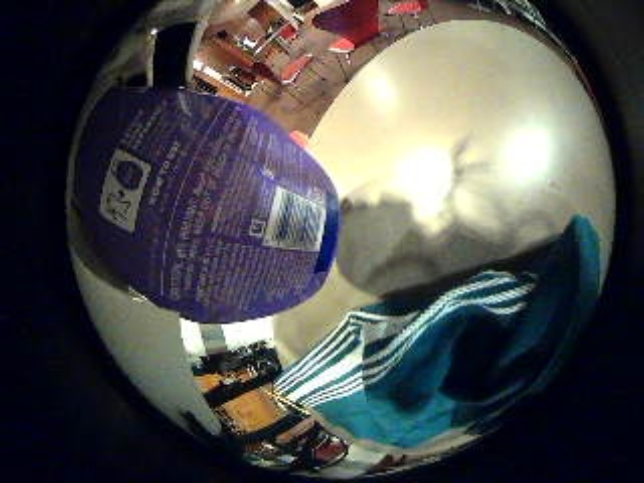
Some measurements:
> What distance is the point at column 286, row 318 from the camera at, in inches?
6.3 inches
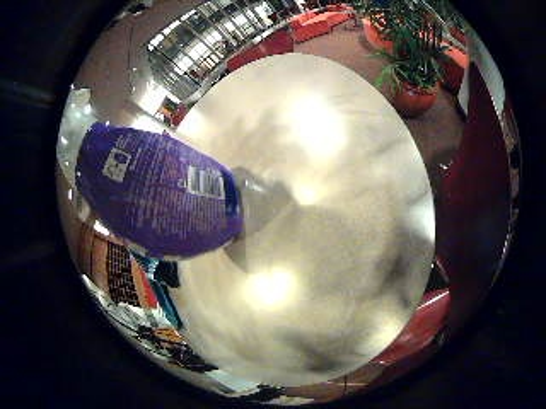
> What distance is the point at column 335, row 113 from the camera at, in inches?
4.4 inches
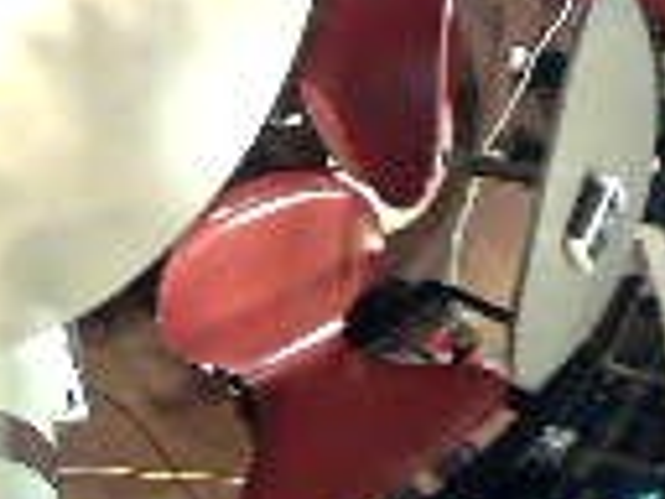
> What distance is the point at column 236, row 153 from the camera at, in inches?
11.6 inches
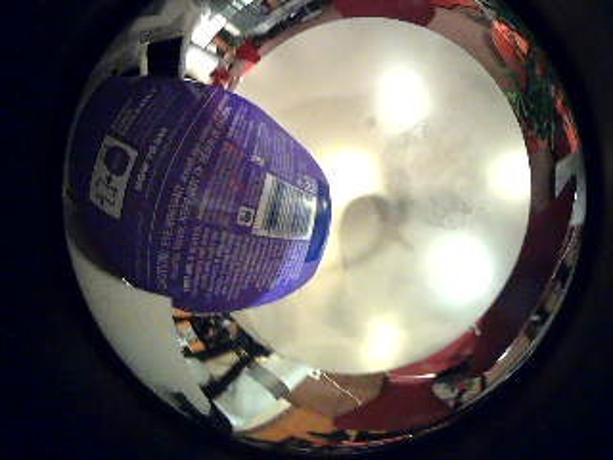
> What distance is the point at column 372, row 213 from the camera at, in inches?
6.7 inches
